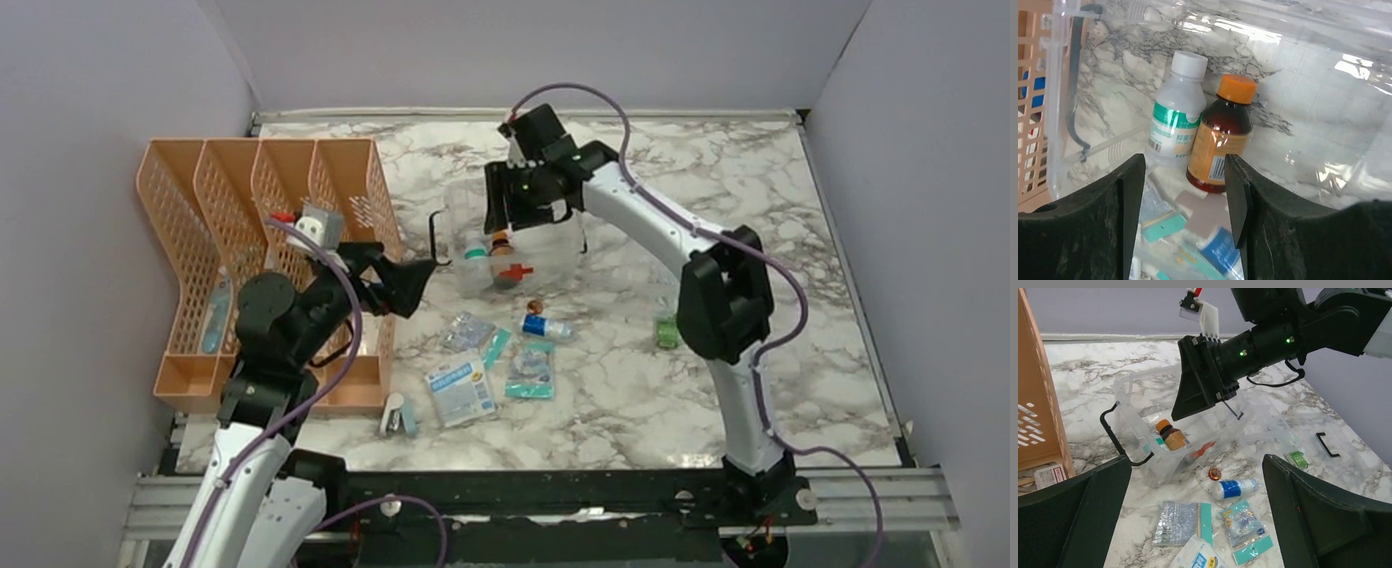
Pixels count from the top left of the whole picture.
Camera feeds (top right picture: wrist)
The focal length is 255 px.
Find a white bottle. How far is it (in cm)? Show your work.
Position in the image: (1174, 109)
Opposite edges: (1155, 102), (1199, 115)
Apparent size = sqrt((1199 - 1155)^2 + (115 - 102)^2) = 46 px
Actual size: about 3.9 cm
Depth = focal length * actual size / apparent size = 255 * 3.9 / 46 = 21.6 cm
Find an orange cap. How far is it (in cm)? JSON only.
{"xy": [1237, 89], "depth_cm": 19.5}
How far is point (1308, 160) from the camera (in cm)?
22.7
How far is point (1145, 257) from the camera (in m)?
0.34
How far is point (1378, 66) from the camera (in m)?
0.19
